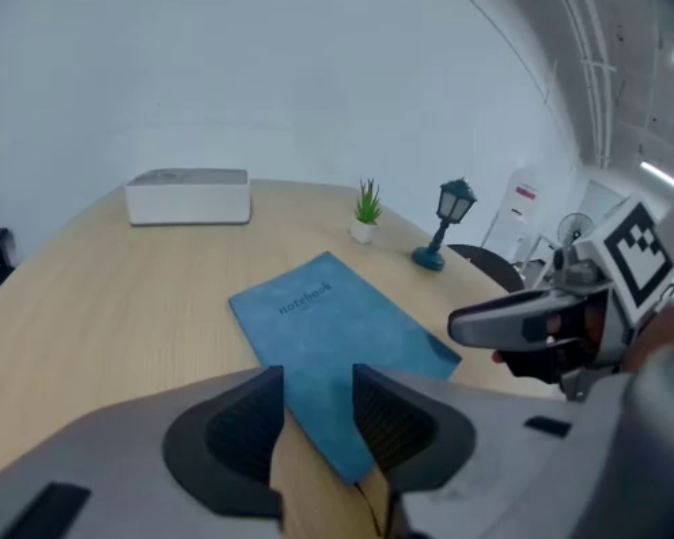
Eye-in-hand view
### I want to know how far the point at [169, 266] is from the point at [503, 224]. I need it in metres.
Just about 2.424 metres.

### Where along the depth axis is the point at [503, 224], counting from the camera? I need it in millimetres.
The camera is 1717 millimetres from the point at [503, 224].

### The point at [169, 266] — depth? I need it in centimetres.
Close to 23.9 centimetres.

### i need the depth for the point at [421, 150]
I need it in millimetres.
It's about 1008 millimetres away.

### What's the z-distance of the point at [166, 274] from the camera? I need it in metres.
Roughly 0.226 metres.

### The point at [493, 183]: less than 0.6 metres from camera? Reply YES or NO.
NO

